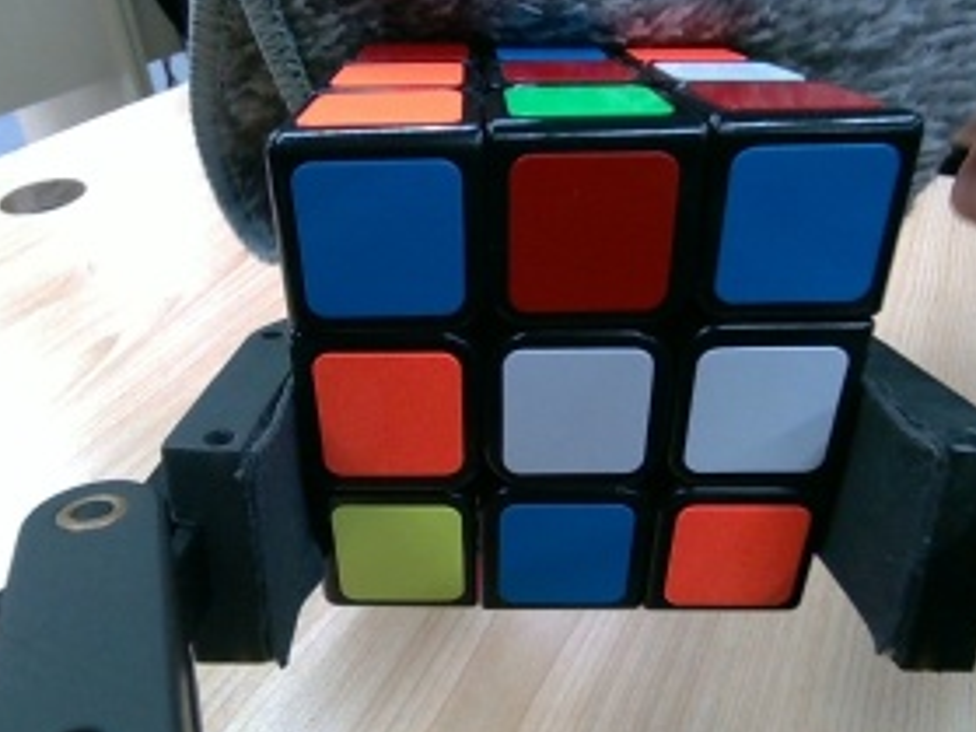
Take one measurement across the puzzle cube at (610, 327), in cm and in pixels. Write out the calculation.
Real size ~ 5.9 cm
Edges: (295, 327), (869, 327)
Apparent size = 869 - 295 = 574 px
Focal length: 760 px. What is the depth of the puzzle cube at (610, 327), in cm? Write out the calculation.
Depth = focal length * real size / apparent size = 760 * 5.9 / 574 = 7.8 cm
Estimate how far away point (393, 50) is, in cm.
10.0
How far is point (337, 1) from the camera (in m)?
0.114
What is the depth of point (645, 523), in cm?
8.8
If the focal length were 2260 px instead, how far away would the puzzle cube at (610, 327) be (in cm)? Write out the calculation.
Depth = focal length * real size / apparent size = 2260 * 5.9 / 574 = 23.2 cm
